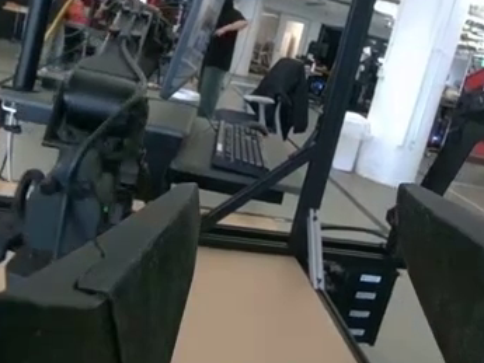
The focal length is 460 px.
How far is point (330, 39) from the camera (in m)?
5.21
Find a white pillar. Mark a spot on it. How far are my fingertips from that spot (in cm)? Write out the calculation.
Where the fingertips would meet: pixel (300, 203), depth ≈ 11.0 cm
White pillar: pixel (432, 9), depth ≈ 406.5 cm
Forward = object depth − fingertip depth = 406.5 − 11.0 = 395.5 cm
Right of the fingertips ≈ 155.9 cm
Down from the fingertips ≈ -105.0 cm
Distance = √(forward² + right² + down²) = √(395.5² + 155.9² + (-105.0)²) = 437.9 cm
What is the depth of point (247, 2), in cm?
530.3
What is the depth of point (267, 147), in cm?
136.2
